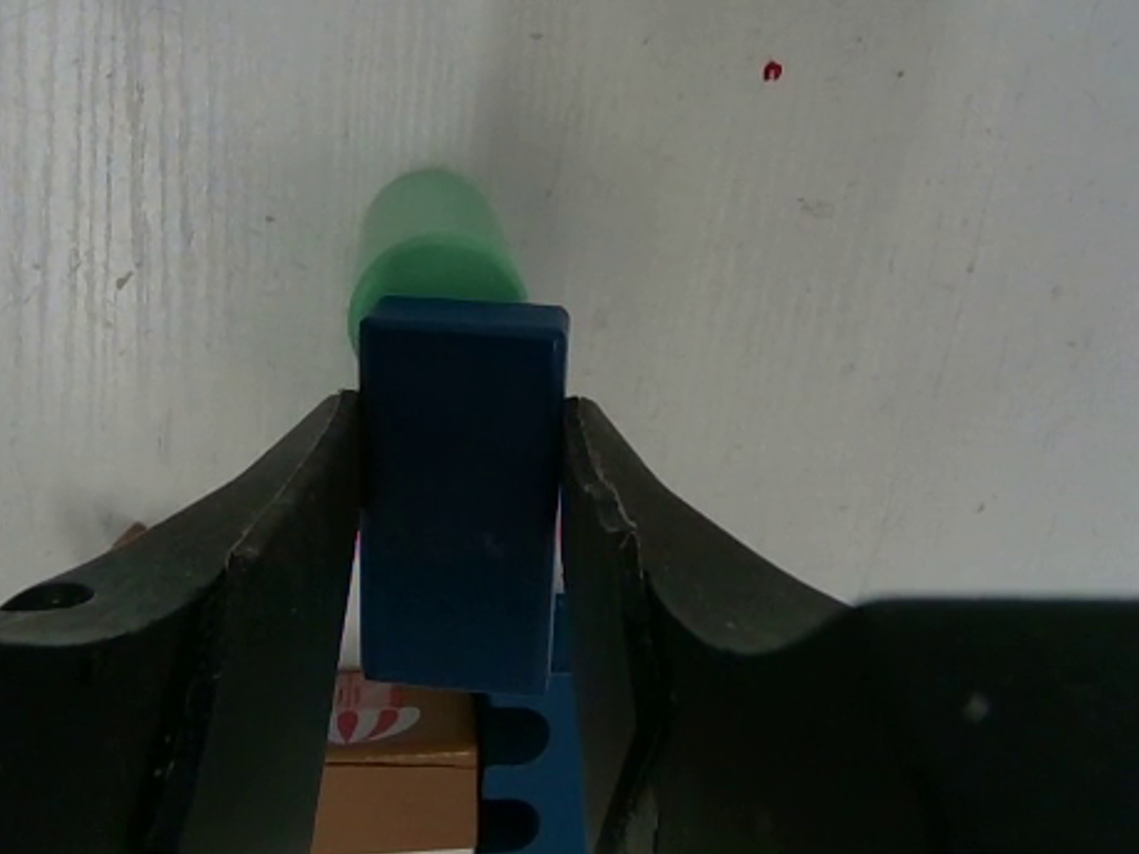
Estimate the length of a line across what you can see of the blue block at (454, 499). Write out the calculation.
Physical size ≈ 6.1 cm
Endpoints: (443, 687), (466, 300)
Size in pixels = sqrt((466 - 443)^2 + (687 - 300)^2) = 388 px
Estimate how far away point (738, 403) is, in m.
0.23
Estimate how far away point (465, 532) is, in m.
0.14
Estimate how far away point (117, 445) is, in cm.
21.8
